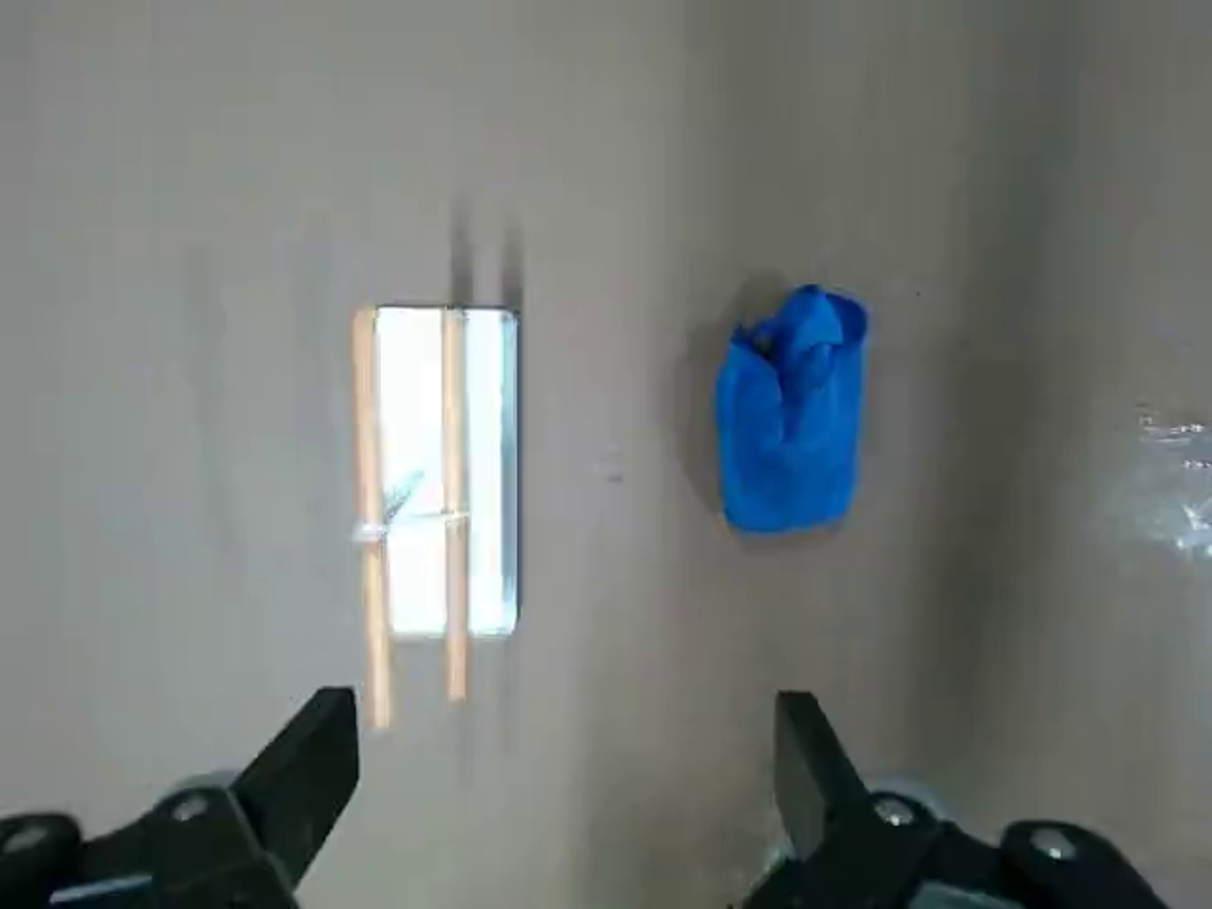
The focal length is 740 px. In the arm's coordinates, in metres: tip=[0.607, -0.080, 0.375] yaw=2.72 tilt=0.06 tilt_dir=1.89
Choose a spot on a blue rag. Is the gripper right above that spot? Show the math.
Blue rag: at (788, 387)
Going straight down, the gripper lands at: (585, 444)
Offset right in the image ≈ 0.141 m
Offset up in the image ≈ 0.042 m
Image right, in the arm's axes = (cos(yaw), sin(yaw)) = (cos(2.72), sin(2.72)) = (-0.912, 0.409)
Image up, in the arm's axes = (-sin(yaw), cos(yaw)) = (-0.409, -0.912)
Move = offset right * image right + offset up * image up = 0.141 * (-0.912, 0.409) + 0.042 * (-0.409, -0.912) = (-0.146, 0.019) m
Target = tip + move = (0.607, -0.080) + (-0.146, 0.019) = (0.461, -0.061) m
Length of the move = sqrt((-0.146)^2 + 0.019^2) = 0.147 m
Lined up (within 0.02 m)? 0.147 >= 0.02, so no
